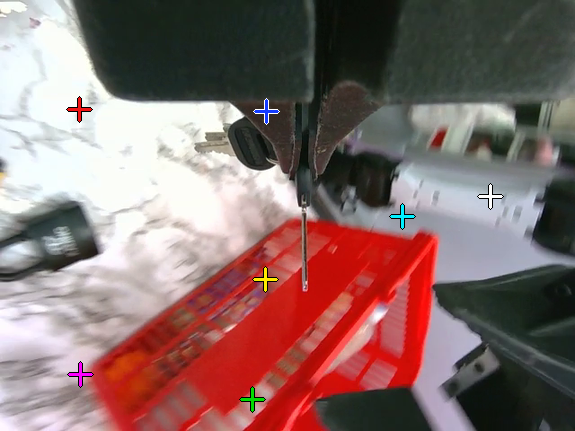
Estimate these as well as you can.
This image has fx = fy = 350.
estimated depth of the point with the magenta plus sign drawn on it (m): 0.397
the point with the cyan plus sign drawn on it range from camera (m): 0.867
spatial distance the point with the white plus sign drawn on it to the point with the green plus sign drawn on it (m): 0.395
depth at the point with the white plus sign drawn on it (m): 0.474
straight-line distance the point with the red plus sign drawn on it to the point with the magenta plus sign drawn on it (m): 0.293
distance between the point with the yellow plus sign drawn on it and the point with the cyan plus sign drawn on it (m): 0.511
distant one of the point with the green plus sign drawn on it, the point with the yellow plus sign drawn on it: point with the yellow plus sign drawn on it
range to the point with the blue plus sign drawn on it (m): 0.082
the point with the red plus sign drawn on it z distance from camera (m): 0.326
